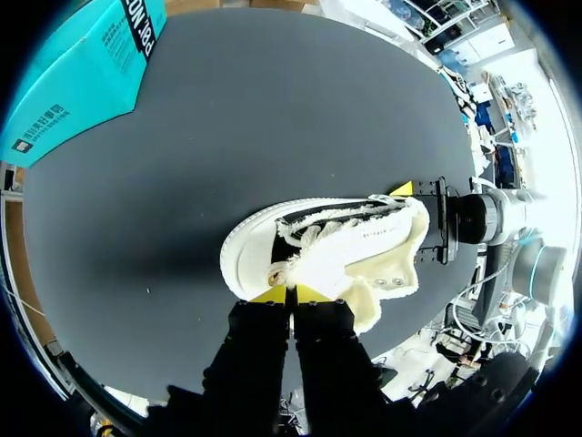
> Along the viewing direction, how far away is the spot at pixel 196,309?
18.2 centimeters
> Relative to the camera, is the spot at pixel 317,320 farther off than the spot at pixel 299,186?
no
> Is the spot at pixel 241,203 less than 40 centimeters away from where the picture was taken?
yes
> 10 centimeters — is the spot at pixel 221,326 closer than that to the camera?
no
